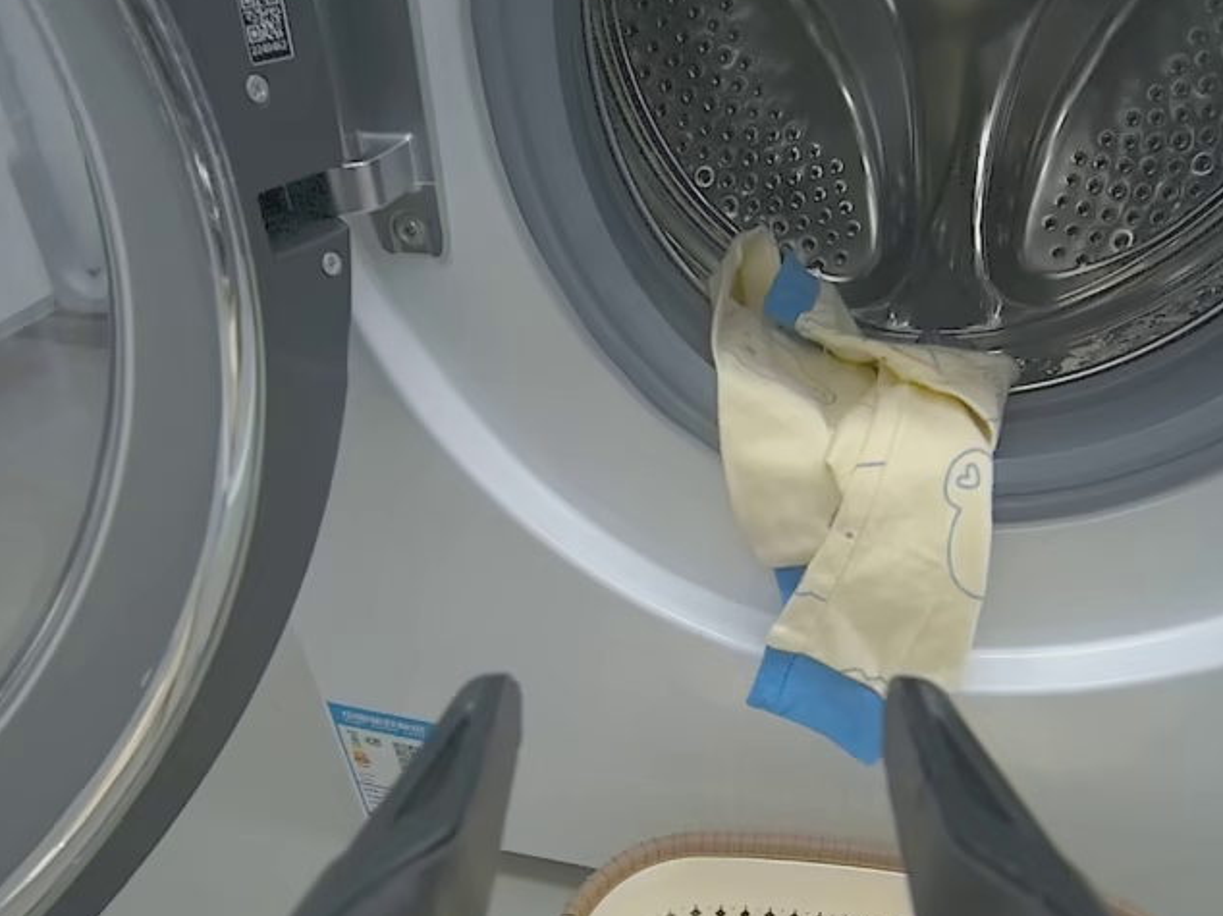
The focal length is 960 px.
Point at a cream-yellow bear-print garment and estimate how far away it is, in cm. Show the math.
Pixel: (861, 417)
Opposite edges: (727, 485), (989, 518)
Size in pixels = sqrt((989 - 727)^2 + (518 - 485)^2) = 264 px
Physical size ≈ 9.9 cm
Distance = focal length * physical size / size in pixels = 960 * 9.9 / 264 = 36.0 cm
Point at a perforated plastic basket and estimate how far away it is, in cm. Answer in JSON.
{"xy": [706, 903], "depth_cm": 45.8}
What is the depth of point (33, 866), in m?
0.18
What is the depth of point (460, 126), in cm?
30.3
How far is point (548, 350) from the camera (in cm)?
35.7
